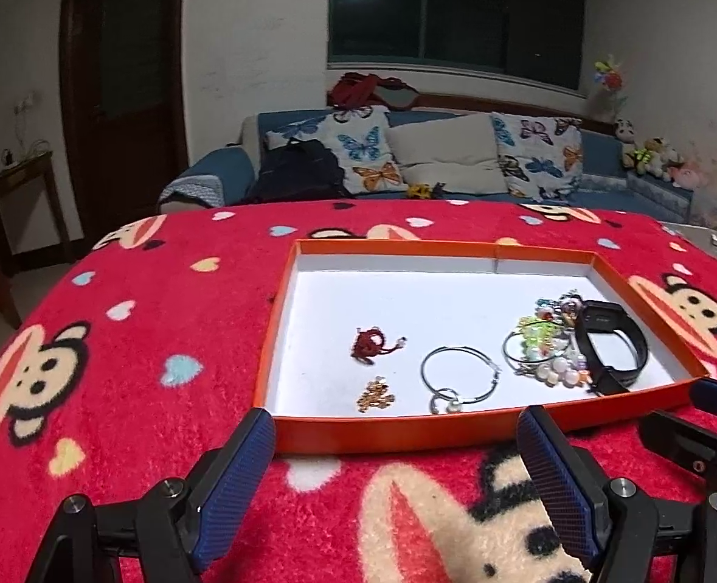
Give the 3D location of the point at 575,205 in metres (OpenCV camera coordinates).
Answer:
(1.086, -0.449, 1.631)

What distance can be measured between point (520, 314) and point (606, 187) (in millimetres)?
2220

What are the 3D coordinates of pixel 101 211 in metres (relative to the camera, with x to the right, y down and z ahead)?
(-1.690, -0.536, 1.983)

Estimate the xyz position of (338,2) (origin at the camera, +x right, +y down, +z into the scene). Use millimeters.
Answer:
(-194, -1990, 2013)

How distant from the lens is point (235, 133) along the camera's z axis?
1.83 metres

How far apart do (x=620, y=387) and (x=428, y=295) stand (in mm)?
165

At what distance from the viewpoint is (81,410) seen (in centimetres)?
19.3

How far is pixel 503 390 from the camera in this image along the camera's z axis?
0.21 meters

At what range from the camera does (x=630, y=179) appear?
181.8 centimetres

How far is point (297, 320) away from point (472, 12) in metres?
2.92

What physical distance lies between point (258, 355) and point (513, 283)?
22.7 centimetres

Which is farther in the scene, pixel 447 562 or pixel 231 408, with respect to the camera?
pixel 231 408

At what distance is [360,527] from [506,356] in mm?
150

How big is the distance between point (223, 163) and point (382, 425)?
151.6 centimetres

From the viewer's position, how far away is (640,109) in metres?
1.77

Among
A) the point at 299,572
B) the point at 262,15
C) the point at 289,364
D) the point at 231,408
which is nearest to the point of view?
the point at 299,572

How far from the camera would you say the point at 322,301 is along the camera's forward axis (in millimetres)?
290

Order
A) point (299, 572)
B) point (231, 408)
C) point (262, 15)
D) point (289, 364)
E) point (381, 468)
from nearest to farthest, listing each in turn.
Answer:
point (299, 572) → point (381, 468) → point (231, 408) → point (289, 364) → point (262, 15)

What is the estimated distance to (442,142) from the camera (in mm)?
1705

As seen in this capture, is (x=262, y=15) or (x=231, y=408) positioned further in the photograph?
(x=262, y=15)

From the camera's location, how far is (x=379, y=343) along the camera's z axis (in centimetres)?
25.0

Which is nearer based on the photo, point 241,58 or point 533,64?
point 241,58

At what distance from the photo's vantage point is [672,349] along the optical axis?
21.3cm
